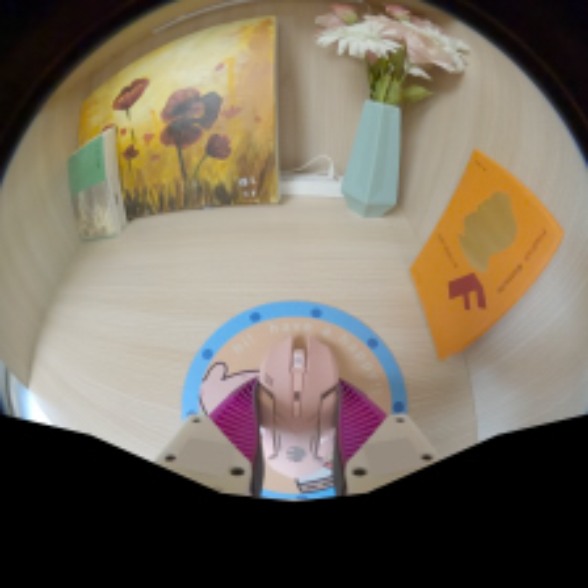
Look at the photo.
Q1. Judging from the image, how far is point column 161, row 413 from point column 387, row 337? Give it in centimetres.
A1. About 24.6 centimetres.

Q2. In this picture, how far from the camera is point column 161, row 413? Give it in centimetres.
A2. About 17.3 centimetres.

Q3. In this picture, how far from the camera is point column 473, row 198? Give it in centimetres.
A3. About 15.3 centimetres.

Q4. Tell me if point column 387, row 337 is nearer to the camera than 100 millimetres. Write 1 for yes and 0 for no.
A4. 0

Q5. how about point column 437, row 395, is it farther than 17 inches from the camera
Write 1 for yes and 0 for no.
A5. 0

